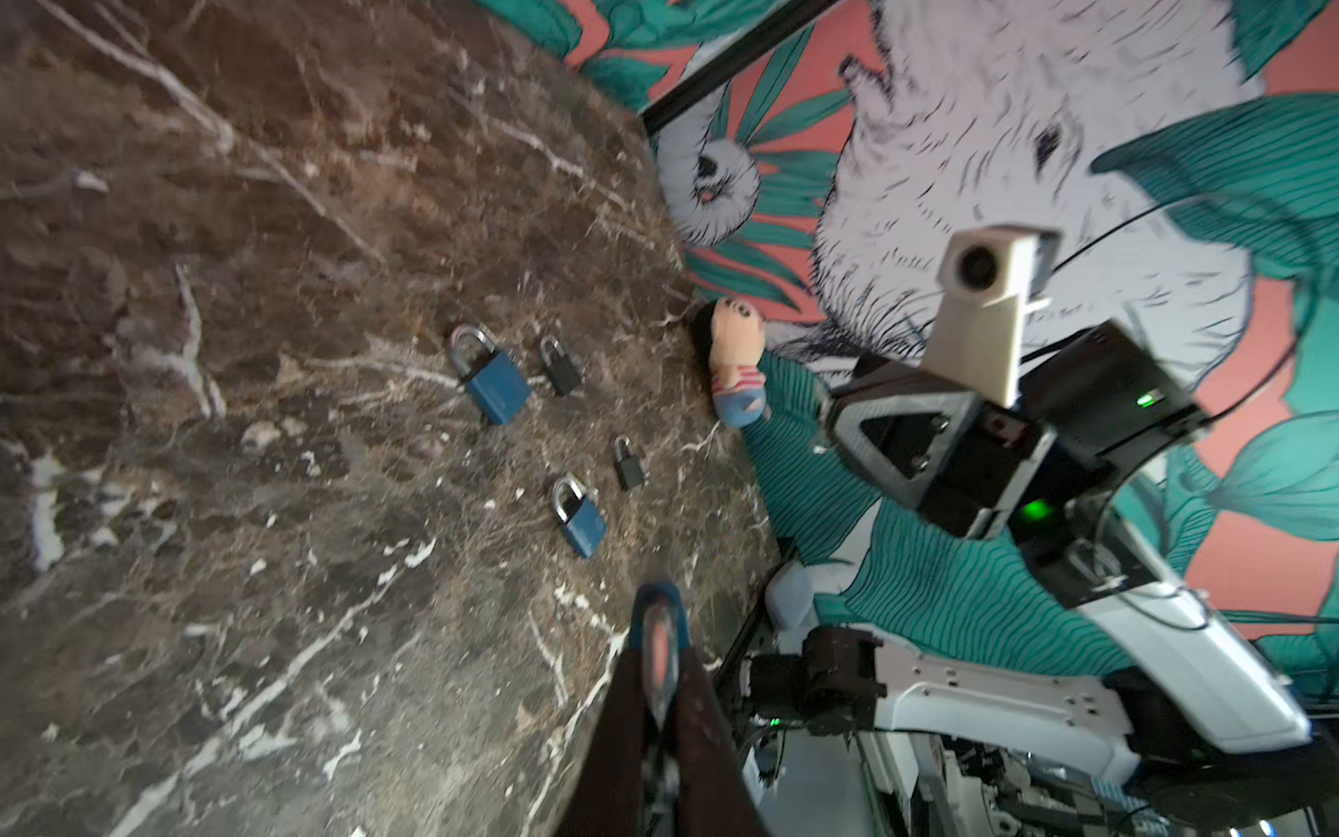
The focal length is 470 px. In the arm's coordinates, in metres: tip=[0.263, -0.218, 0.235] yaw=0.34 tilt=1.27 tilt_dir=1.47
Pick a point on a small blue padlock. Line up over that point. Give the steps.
Small blue padlock: pixel (499, 388)
Where the gripper would land: (235, 709)
Gap right in the picture ≈ 0.080 m
Gap up in the picture ≈ 0.192 m
Picture right, in the arm's axes = (cos(yaw), sin(yaw)) = (cos(0.34), sin(0.34)) = (0.943, 0.333)
Picture up, in the arm's axes = (-sin(yaw), cos(yaw)) = (-0.333, 0.943)
Move = gap right × picture right + gap up × picture up = 0.080 × (0.943, 0.333) + 0.192 × (-0.333, 0.943) = (0.012, 0.208) m
Goal = tip + move = (0.263, -0.218) + (0.012, 0.208) = (0.275, -0.010) m
Length of the move = √(0.012² + 0.208²) = 0.208 m
Already lined up (within 0.02 m)? 0.208 ≥ 0.02, so no
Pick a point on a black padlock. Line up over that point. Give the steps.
Black padlock: pixel (565, 376)
Where the gripper would land: (235, 709)
Gap right in the picture ≈ 0.144 m
Gap up in the picture ≈ 0.242 m
Picture right, in the arm's axes = (cos(yaw), sin(yaw)) = (cos(0.34), sin(0.34)) = (0.943, 0.333)
Picture up, in the arm's axes = (-sin(yaw), cos(yaw)) = (-0.333, 0.943)
Move = gap right × picture right + gap up × picture up = 0.144 × (0.943, 0.333) + 0.242 × (-0.333, 0.943) = (0.055, 0.276) m
Goal = tip + move = (0.263, -0.218) + (0.055, 0.276) = (0.318, 0.058) m
Length of the move = √(0.055² + 0.276²) = 0.281 m
Already lined up (within 0.02 m)? 0.281 ≥ 0.02, so no
